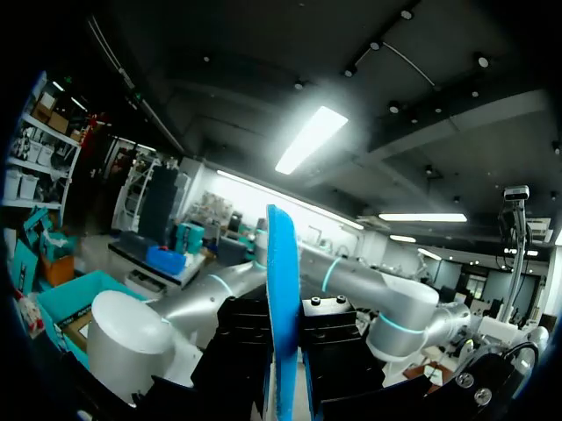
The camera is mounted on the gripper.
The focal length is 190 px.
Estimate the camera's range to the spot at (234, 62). 71.8 in
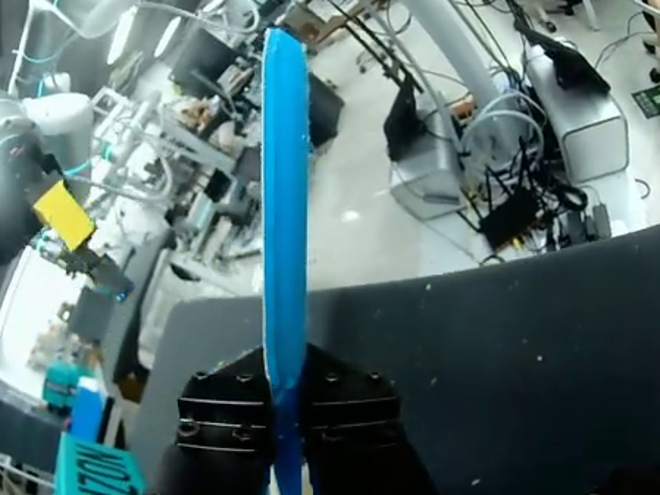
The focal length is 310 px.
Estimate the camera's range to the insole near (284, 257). 3.0 in
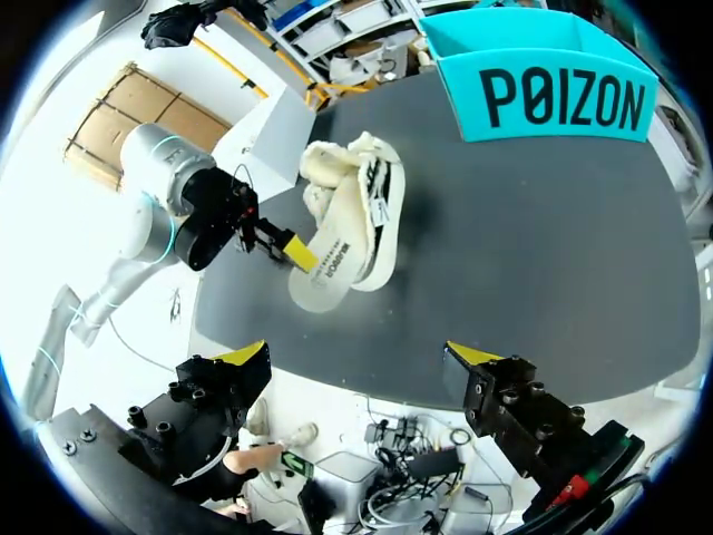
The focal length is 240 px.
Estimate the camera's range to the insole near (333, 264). 10.3 in
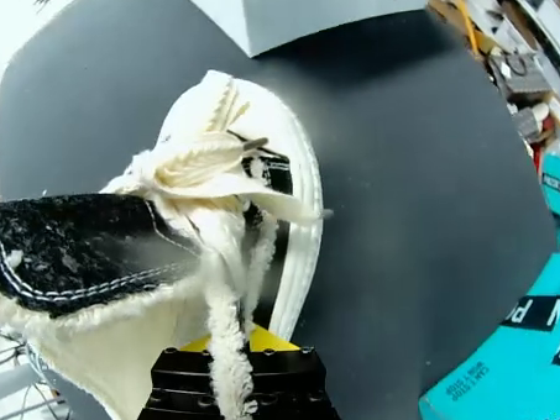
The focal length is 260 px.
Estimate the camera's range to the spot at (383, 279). 7.9 in
